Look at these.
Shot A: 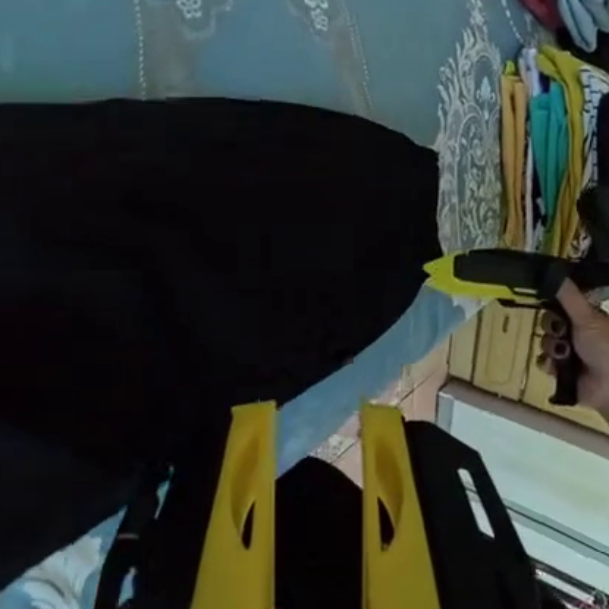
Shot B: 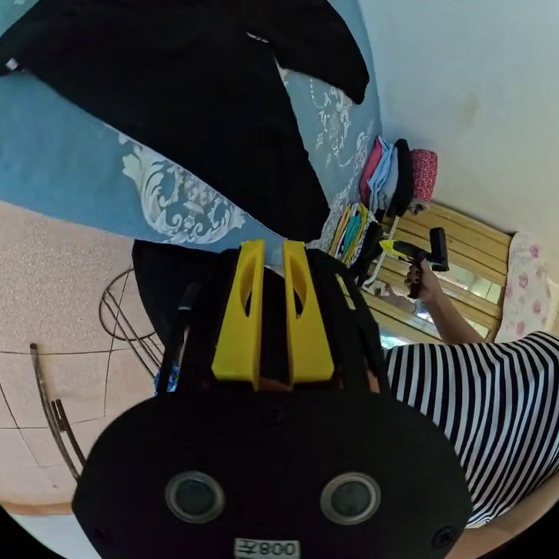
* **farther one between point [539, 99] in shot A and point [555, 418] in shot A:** point [555, 418] in shot A
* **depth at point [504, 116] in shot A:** 58.2 centimeters
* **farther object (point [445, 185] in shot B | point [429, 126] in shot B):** point [445, 185] in shot B
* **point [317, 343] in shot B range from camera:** 7.5 centimeters
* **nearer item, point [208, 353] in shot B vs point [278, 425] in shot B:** point [278, 425] in shot B
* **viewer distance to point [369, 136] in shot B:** 86.7 centimeters
